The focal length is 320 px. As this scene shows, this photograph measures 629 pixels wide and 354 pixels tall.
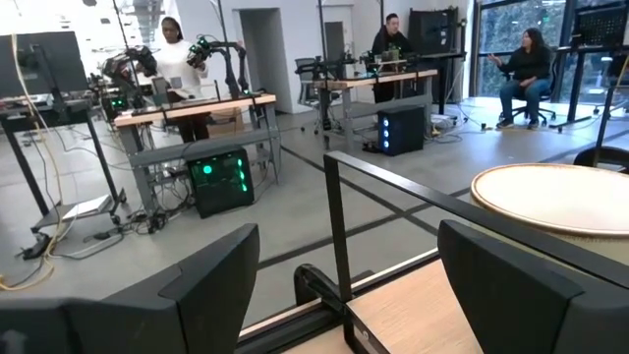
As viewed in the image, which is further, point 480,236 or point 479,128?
point 479,128

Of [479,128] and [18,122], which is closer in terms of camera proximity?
[18,122]

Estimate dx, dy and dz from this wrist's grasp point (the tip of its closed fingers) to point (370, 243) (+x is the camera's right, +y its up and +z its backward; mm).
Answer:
(305, -362, -1814)

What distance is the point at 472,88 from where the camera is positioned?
4983mm

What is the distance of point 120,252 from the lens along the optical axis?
82.80 inches

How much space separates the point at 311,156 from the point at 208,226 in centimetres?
167.3

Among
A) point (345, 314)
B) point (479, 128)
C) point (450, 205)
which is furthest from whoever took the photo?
point (479, 128)

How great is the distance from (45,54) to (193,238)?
1.58 meters

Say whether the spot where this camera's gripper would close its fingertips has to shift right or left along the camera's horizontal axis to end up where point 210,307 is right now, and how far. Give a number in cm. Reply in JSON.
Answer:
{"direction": "left", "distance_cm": 3.4}

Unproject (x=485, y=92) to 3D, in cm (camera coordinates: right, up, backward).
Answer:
(258.2, 134.7, -488.1)

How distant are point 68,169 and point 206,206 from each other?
5.909ft

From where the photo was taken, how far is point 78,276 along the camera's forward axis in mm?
1878

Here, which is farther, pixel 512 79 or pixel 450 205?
pixel 512 79

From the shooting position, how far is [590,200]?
16.4 cm

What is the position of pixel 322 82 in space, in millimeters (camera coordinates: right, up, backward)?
(57, 1100, -3571)

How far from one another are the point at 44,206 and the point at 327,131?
9.104ft

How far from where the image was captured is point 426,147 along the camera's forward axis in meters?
3.56

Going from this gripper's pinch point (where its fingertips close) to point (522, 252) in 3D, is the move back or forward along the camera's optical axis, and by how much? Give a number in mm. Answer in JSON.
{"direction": "back", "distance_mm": 31}

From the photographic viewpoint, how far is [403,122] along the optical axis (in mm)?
3306

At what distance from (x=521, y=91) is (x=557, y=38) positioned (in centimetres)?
113.0

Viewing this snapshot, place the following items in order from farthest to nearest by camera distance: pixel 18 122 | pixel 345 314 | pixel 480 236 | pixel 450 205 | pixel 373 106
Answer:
pixel 373 106 → pixel 18 122 → pixel 345 314 → pixel 450 205 → pixel 480 236

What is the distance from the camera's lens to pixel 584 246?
0.458 ft

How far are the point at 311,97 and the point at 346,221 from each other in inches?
108.53

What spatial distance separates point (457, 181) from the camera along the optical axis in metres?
2.63

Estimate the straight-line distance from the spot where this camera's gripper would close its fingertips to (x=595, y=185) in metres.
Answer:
0.16

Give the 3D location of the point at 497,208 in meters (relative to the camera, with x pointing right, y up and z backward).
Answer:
(0.094, -0.015, -0.166)

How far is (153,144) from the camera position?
8.040 feet
